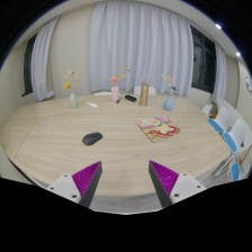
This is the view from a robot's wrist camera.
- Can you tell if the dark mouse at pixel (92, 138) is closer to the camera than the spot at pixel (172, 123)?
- Yes
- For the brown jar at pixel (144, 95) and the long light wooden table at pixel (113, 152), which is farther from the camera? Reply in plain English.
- Between the brown jar at pixel (144, 95) and the long light wooden table at pixel (113, 152), the object deeper in the scene is the brown jar.
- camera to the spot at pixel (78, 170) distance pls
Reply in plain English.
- The distance from the camera to the spot at pixel (78, 170) is 34.0 cm.
